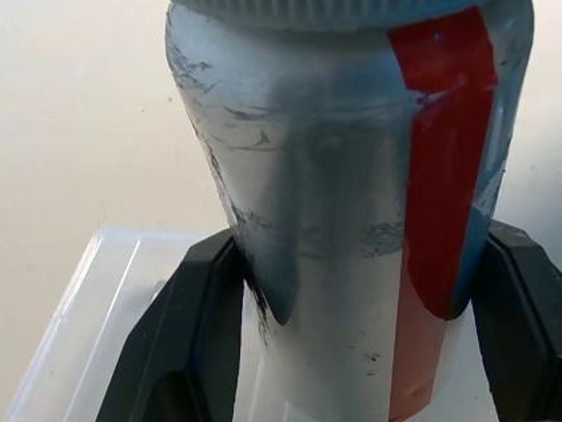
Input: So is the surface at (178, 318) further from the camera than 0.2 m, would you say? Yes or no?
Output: no
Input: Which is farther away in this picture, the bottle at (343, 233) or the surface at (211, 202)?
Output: the surface at (211, 202)
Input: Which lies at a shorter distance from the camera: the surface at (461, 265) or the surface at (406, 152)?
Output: the surface at (406, 152)
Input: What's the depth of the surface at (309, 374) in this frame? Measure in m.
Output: approx. 0.13 m
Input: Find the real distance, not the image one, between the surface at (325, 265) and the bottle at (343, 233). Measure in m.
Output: approx. 0.01 m
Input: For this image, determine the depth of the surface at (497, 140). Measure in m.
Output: approx. 0.08 m
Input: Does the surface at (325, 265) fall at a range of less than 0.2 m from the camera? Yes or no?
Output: yes
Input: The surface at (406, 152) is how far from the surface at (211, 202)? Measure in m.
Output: approx. 0.19 m
